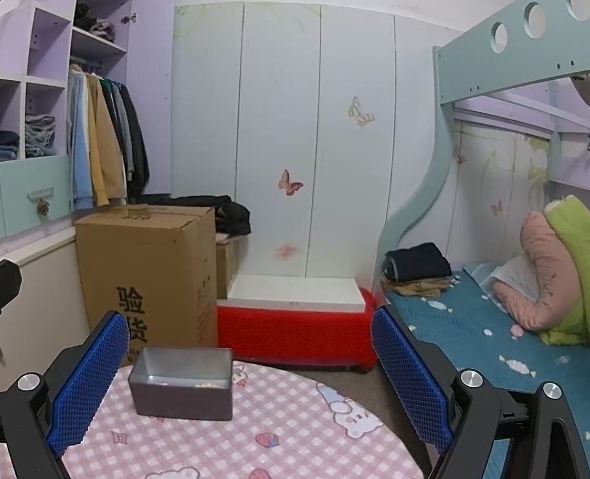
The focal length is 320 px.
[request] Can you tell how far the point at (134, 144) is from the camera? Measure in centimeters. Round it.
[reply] 137 cm
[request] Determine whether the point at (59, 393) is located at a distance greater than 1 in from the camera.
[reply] yes
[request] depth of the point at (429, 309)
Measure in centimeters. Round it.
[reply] 136 cm
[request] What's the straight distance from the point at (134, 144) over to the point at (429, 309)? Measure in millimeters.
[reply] 1574 mm
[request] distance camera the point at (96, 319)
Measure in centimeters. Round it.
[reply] 106 cm
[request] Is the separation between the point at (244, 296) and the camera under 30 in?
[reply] no
